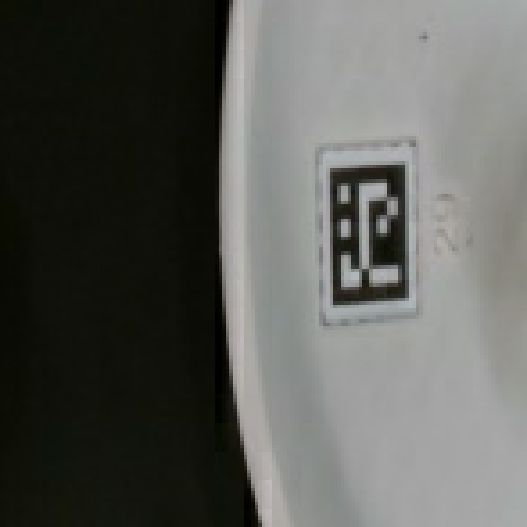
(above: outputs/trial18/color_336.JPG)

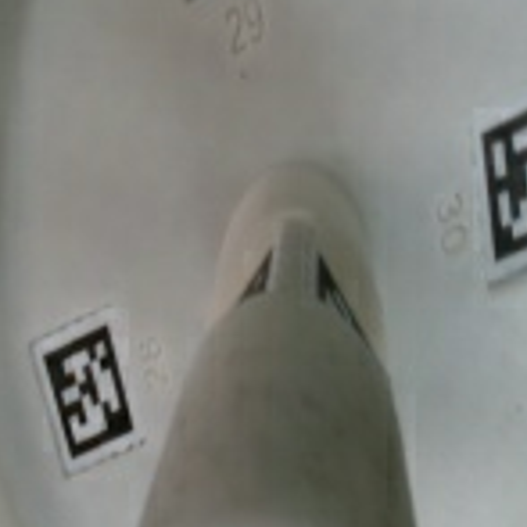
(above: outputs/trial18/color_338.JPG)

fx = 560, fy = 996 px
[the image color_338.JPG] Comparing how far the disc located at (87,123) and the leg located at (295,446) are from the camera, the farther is the disc.
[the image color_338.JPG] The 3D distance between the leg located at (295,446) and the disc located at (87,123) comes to 10.5 cm.
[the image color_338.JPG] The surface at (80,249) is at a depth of 16.0 cm.
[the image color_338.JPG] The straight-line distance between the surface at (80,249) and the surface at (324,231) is 7.1 cm.
